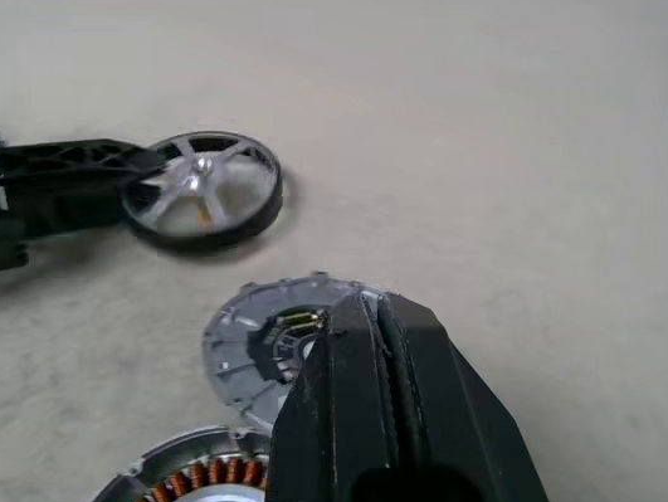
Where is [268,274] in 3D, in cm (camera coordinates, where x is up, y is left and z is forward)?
(-1.2, 3.2, 23.8)

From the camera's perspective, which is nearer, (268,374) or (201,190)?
(268,374)

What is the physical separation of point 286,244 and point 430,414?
0.19 metres

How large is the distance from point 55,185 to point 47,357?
7.8 centimetres

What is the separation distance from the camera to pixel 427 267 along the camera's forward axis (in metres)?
0.24

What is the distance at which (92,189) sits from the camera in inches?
8.93

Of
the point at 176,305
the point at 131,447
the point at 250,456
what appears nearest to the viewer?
the point at 250,456

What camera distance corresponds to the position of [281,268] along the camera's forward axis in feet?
0.79

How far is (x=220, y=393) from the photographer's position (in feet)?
0.54

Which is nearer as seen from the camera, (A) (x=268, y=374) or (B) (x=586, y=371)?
(A) (x=268, y=374)

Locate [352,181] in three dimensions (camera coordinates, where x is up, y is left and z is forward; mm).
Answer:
(39, -11, 283)

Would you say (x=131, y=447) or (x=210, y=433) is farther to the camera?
(x=131, y=447)

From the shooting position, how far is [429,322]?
79 millimetres

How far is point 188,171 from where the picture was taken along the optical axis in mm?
253

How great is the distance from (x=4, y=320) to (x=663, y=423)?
0.922 feet

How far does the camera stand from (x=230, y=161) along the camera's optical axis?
0.27 metres

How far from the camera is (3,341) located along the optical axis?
0.708 feet

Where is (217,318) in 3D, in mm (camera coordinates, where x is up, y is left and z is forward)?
(-27, 46, 194)

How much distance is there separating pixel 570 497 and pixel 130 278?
8.10 inches

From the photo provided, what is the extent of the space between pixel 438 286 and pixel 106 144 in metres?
0.18

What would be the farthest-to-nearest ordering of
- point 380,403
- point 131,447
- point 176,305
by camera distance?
point 176,305 > point 131,447 > point 380,403

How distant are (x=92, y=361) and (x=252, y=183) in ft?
0.40

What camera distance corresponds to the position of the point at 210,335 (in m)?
0.19
